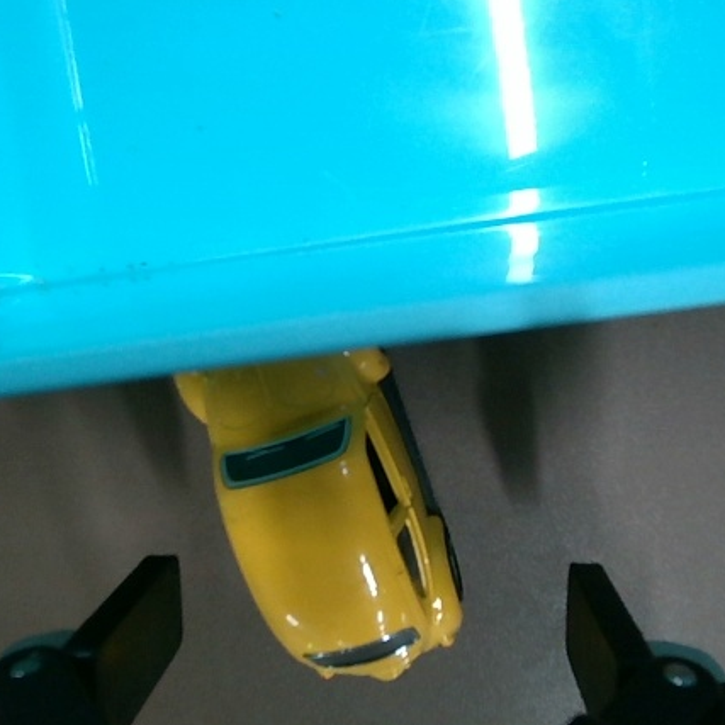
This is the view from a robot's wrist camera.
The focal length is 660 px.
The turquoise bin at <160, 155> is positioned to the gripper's left.
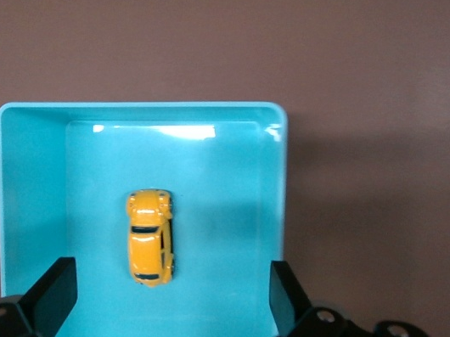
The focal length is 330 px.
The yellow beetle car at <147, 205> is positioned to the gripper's left.
